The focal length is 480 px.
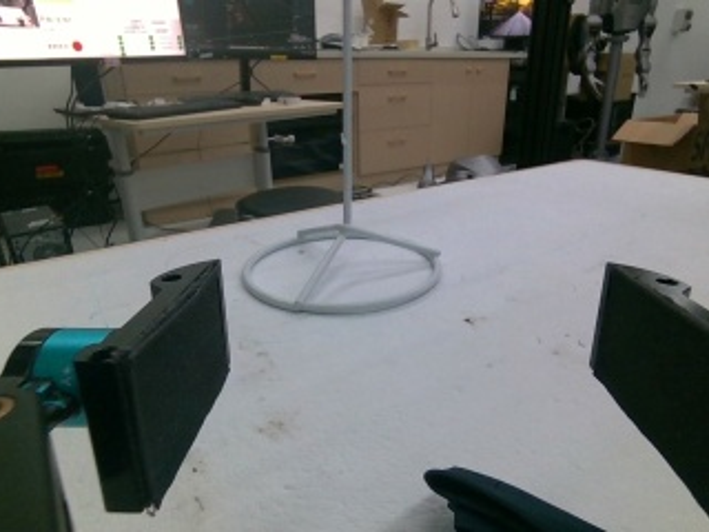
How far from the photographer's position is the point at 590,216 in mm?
448

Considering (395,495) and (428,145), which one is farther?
(428,145)

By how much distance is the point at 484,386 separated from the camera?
0.216 metres

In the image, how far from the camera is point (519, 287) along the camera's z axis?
0.311 metres

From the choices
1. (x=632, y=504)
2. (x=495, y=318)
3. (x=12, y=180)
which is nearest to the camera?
(x=632, y=504)

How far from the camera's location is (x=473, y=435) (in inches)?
7.42

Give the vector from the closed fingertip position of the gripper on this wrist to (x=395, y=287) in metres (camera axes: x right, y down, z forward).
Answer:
(0.015, 0.006, 0.202)

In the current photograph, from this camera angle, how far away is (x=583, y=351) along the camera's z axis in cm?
24.1

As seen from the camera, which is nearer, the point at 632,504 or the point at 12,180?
the point at 632,504

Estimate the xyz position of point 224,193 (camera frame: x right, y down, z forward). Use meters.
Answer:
(-0.535, -0.298, 2.000)

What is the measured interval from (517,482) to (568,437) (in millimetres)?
33

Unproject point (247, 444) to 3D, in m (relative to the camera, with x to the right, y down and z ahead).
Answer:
(-0.041, 0.069, 0.186)

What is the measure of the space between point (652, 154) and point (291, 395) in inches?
92.80

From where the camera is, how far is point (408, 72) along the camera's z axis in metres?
3.076

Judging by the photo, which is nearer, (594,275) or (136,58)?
(594,275)

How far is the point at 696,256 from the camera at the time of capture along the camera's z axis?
1.166 feet

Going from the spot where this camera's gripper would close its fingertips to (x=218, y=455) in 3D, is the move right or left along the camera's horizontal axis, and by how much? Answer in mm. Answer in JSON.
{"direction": "left", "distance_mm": 63}

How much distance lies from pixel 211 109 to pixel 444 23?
8.349 ft

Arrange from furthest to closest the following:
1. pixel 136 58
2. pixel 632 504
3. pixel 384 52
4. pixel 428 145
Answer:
pixel 428 145 > pixel 384 52 > pixel 136 58 > pixel 632 504

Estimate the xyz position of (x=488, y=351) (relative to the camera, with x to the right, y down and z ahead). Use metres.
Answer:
(0.068, 0.043, 0.243)

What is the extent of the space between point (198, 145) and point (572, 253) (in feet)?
7.945

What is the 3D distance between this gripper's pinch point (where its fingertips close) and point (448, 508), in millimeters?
87

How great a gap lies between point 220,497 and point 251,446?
0.080 ft

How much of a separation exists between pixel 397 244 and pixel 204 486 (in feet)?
0.826

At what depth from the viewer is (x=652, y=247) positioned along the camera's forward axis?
37.3 cm

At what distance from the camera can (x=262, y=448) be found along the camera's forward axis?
18.4 cm

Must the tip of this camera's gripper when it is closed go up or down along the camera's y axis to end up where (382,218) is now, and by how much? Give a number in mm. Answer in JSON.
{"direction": "up", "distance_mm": 52}
